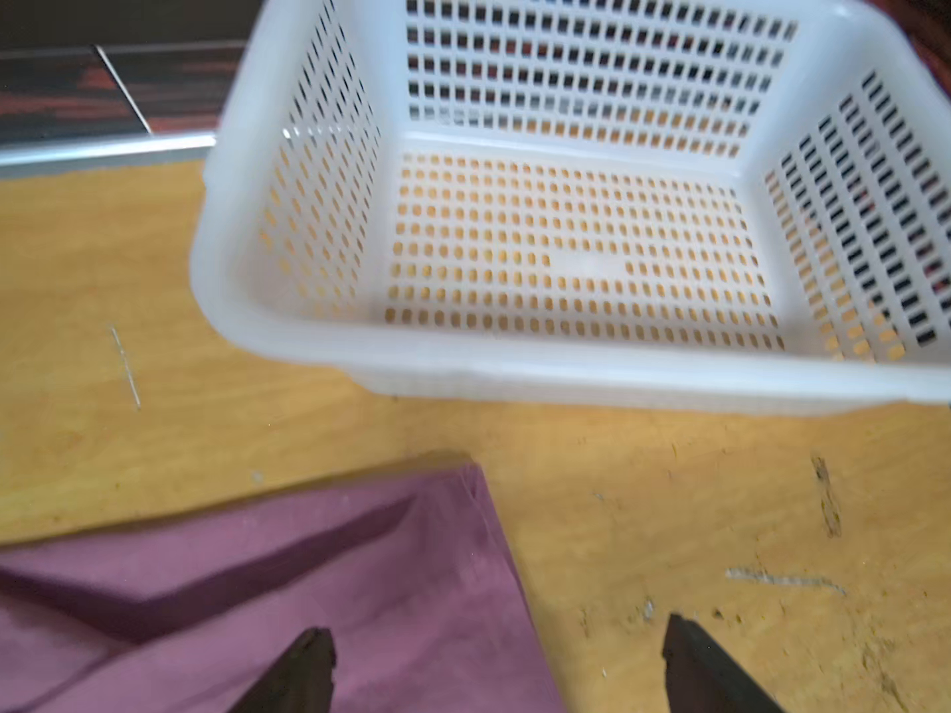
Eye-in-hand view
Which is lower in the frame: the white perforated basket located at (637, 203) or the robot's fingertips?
The robot's fingertips are lower in the frame.
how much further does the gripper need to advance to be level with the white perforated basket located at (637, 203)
Around 28.8 cm to go.
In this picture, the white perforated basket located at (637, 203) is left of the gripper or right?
Looks like right.
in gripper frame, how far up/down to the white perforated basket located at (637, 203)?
Go 6.0 cm up.
